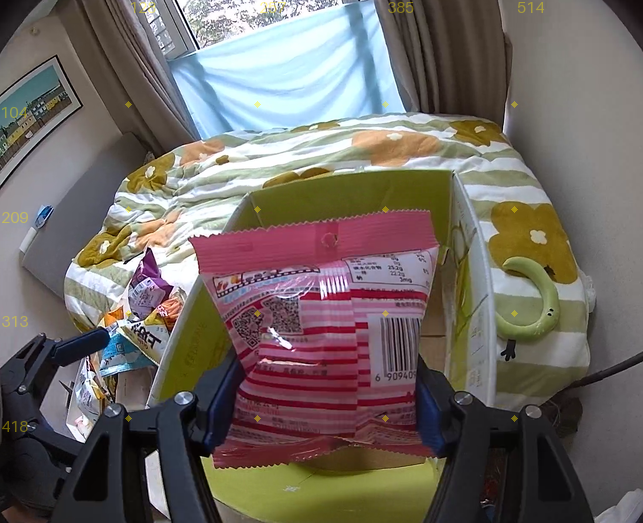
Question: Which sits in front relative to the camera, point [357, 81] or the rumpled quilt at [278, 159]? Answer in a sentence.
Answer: In the depth comparison of point [357, 81] and the rumpled quilt at [278, 159], the closer one is the rumpled quilt at [278, 159].

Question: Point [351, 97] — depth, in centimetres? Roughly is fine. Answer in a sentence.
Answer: In camera coordinates, point [351, 97] has a depth of 123 cm.

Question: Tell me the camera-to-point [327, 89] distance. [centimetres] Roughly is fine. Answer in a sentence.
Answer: From the lens, point [327, 89] is about 121 cm away.

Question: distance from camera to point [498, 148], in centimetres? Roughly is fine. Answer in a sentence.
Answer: The camera is separated from point [498, 148] by 70 cm.

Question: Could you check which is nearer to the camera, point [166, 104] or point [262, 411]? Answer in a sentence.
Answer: Between point [166, 104] and point [262, 411], the one more in the foreground is point [262, 411].

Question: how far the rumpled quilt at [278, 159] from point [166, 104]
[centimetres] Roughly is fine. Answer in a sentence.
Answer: The vector from the rumpled quilt at [278, 159] to point [166, 104] has a length of 91 cm.

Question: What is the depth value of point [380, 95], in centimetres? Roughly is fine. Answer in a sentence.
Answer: In this image, the depth of point [380, 95] is roughly 119 cm.

